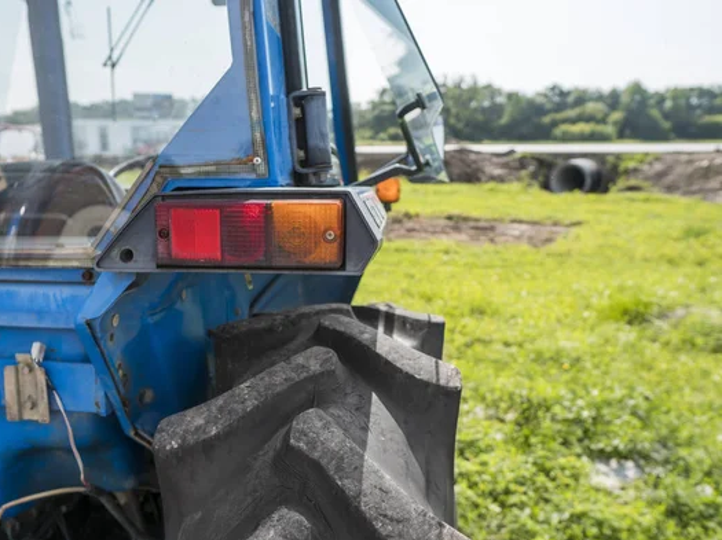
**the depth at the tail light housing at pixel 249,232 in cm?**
roughly 120.3 centimetres

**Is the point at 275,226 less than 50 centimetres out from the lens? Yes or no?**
no

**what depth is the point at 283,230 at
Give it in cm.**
roughly 119.5 centimetres

